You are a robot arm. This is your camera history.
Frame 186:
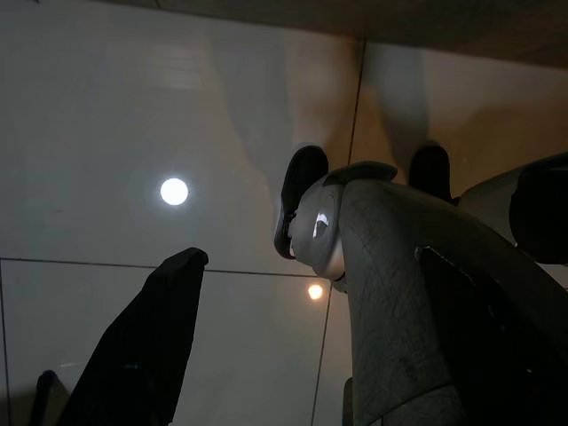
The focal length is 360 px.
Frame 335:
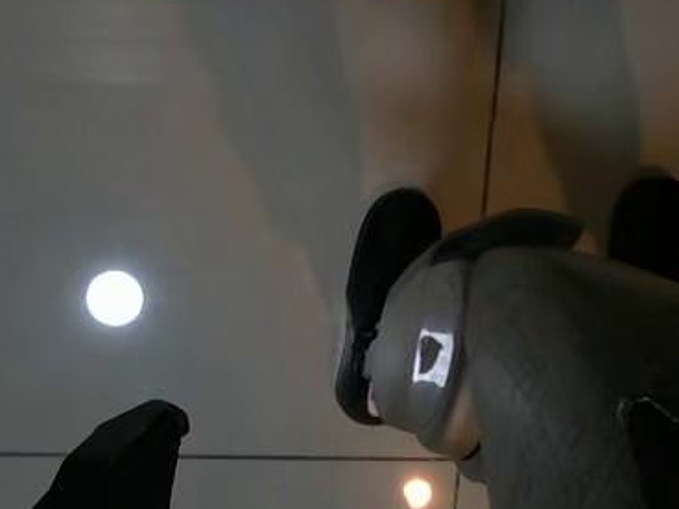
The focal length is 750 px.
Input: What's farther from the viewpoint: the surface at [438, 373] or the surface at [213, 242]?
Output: Looks like the surface at [213, 242].
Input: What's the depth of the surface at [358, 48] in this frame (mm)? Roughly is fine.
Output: Somewhere near 585 millimetres.
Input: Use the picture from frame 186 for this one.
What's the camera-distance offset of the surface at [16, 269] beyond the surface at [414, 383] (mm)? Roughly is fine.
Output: 490 millimetres more distance.
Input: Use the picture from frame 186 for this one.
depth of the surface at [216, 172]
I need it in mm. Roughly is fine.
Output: The surface at [216, 172] sits about 591 millimetres away.
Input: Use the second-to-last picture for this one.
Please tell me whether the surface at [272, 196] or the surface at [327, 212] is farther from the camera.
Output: The surface at [272, 196], by depth.
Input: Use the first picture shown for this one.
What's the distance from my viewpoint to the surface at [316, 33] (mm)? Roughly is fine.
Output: I'd estimate 554 millimetres.
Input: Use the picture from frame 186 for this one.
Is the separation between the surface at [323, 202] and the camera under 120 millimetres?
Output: No.
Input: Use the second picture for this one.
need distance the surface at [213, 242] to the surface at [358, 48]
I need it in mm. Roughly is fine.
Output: About 184 millimetres apart.
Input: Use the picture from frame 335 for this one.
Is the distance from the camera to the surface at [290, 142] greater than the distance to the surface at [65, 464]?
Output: Yes.
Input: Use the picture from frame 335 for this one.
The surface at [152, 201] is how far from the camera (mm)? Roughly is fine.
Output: Close to 585 millimetres.
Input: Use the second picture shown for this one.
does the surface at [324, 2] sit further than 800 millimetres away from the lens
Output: No.
